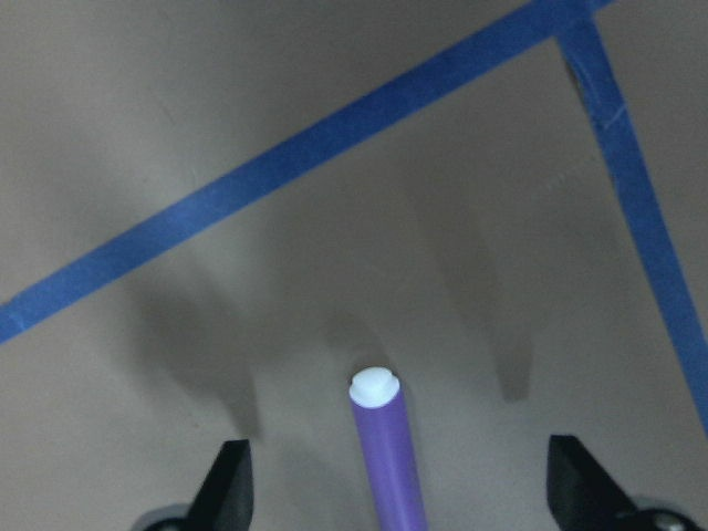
Please find the distance between the purple pen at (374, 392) and the gripper's fingertips. Give it in mm.
25 mm
